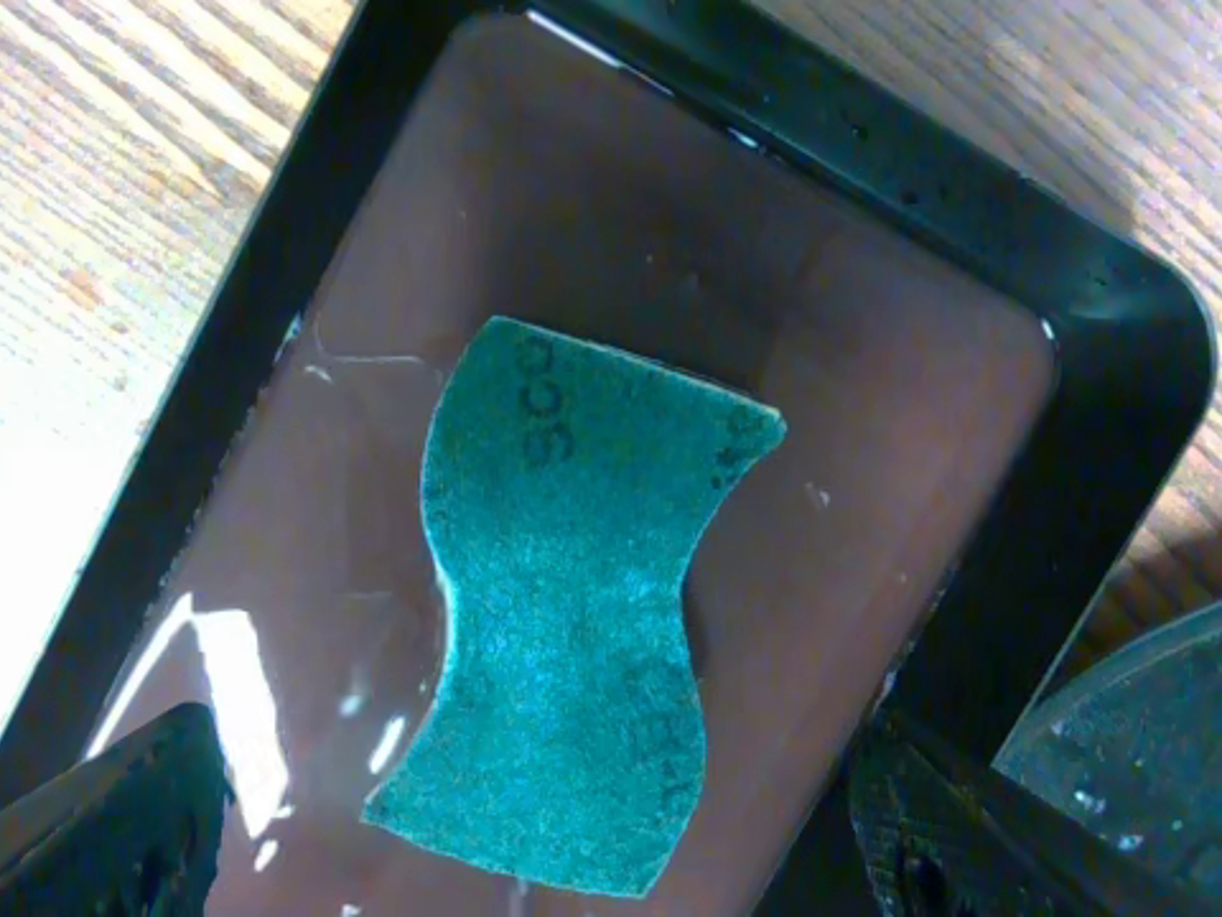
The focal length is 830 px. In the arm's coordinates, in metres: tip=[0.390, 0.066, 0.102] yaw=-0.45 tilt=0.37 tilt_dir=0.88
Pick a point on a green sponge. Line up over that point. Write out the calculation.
Green sponge: pixel (561, 599)
Where the gripper would land: (501, 582)
Offset right in the picture ≈ 0.013 m
Offset up in the picture ≈ -0.005 m
Picture right, in the arm's axes = (cos(yaw), sin(yaw)) = (cos(-0.45), sin(-0.45)) = (0.900, -0.435)
Picture up, in the arm's axes = (-sin(yaw), cos(yaw)) = (0.435, 0.900)
Move = offset right × picture right + offset up × picture up = 0.013 × (0.900, -0.435) + (-0.005) × (0.435, 0.900) = (0.010, -0.010) m
Target = tip + move = (0.390, 0.066) + (0.010, -0.010) = (0.400, 0.056) m
Distance to move = √(0.010² + (-0.010)²) = 0.014 m
Lined up before the move (within 0.02 m)? 0.014 < 0.02, so yes
